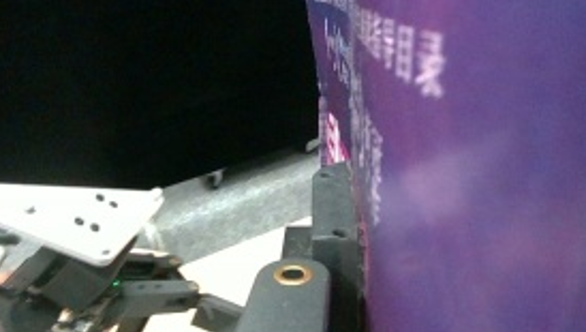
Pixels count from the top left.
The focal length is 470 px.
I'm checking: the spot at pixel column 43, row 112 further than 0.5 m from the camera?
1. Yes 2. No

1.

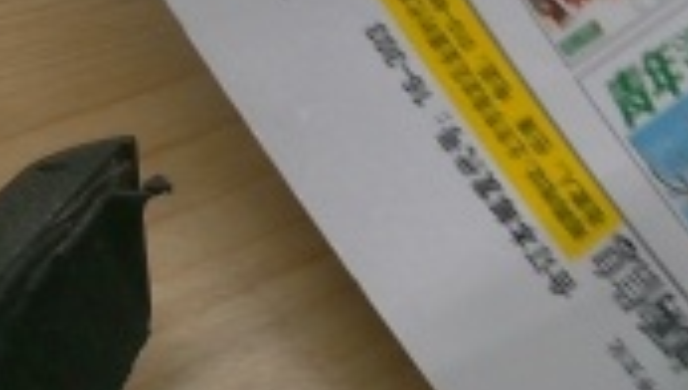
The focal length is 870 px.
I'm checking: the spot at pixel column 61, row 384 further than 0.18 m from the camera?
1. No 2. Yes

1.

